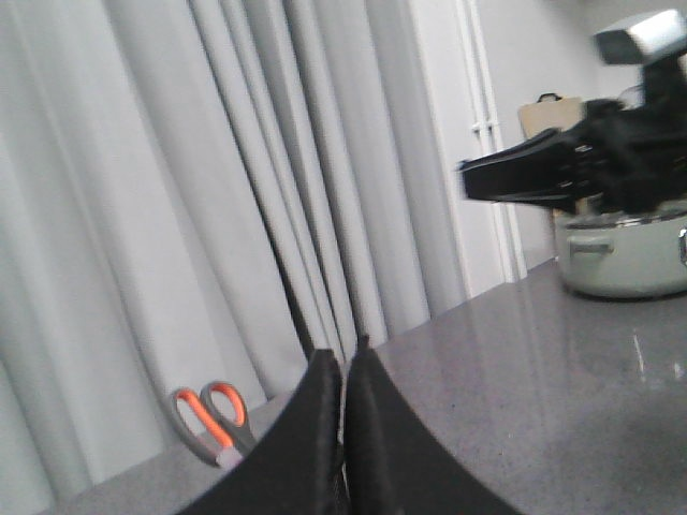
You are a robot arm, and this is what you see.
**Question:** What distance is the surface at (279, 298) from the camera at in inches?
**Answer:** About 31.5 inches from the camera.

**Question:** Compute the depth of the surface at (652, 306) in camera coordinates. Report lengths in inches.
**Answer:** I'd say 32.8 inches.

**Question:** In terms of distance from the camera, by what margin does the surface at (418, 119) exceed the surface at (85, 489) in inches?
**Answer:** Estimated 14.6 inches.

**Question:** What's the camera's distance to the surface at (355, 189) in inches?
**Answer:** It's 35.1 inches away.

